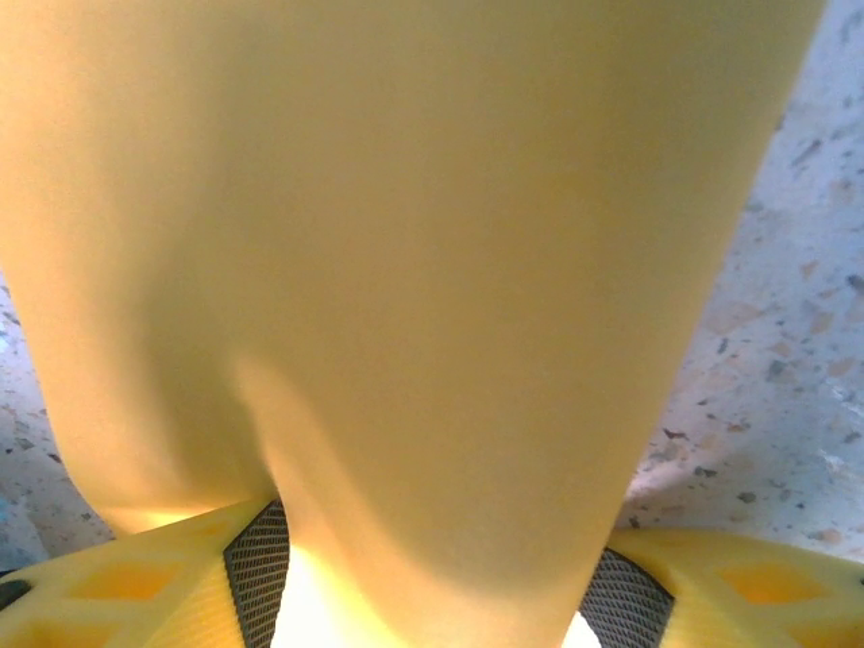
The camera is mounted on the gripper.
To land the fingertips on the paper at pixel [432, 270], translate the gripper 1 millimetre to the left, 51 millimetres up and 9 millimetres back.
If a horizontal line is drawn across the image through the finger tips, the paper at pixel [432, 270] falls above it.
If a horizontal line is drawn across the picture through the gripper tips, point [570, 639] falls below it.
